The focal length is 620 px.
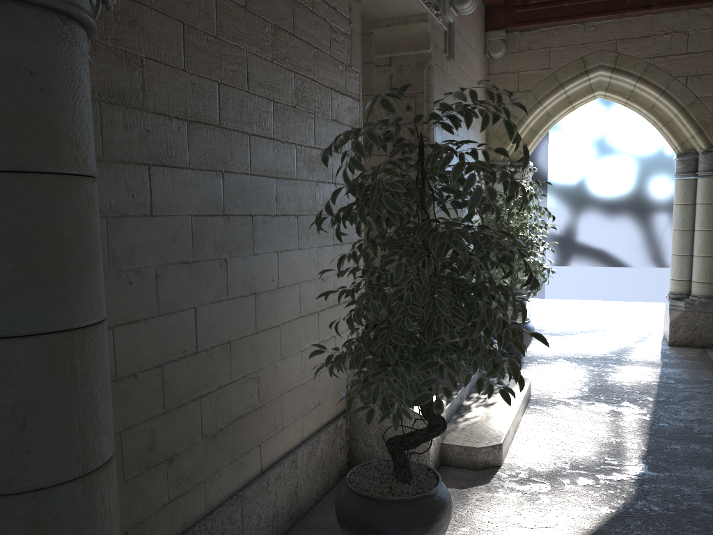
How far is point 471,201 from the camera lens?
171 centimetres

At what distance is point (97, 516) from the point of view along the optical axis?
99 cm

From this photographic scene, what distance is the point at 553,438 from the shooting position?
133 inches

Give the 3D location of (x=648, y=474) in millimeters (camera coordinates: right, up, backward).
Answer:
(1372, -835, -2897)

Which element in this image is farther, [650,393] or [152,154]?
[650,393]

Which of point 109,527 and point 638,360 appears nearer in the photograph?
point 109,527

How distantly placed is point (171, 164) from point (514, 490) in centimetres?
201

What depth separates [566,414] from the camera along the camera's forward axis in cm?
377

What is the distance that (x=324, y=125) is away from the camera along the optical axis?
2.64 meters

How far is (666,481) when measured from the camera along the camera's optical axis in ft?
9.25

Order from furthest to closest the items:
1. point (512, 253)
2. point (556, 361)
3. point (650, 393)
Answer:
1. point (556, 361)
2. point (650, 393)
3. point (512, 253)

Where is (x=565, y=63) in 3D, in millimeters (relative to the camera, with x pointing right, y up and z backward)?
(1935, 2156, -5722)

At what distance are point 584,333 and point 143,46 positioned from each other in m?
5.63

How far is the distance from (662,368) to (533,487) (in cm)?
263

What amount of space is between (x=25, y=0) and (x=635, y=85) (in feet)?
19.0

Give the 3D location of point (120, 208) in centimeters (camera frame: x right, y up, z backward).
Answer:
(-59, 22, -155)

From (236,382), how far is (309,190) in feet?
2.88

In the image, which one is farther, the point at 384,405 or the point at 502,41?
the point at 502,41

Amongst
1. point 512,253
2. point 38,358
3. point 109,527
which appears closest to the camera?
point 38,358

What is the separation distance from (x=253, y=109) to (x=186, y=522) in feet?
4.44

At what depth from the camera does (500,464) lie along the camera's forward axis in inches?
119

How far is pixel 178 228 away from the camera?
5.78ft

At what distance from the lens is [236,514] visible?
206cm
